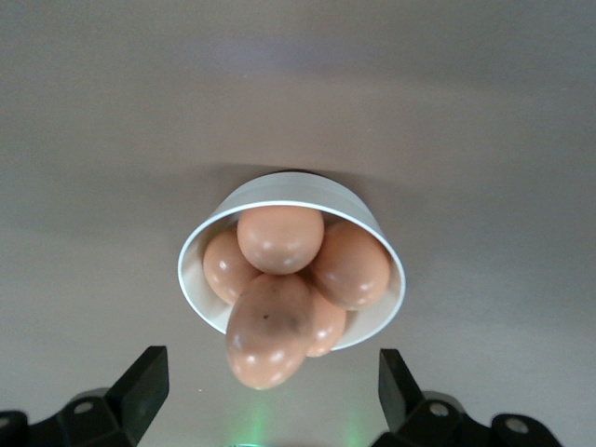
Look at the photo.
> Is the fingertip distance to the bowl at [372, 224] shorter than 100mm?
Yes.
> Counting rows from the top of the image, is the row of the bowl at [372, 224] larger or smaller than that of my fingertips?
Smaller.
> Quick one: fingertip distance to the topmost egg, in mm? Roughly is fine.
Roughly 18mm.
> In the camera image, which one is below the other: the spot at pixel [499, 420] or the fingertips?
The spot at pixel [499, 420].
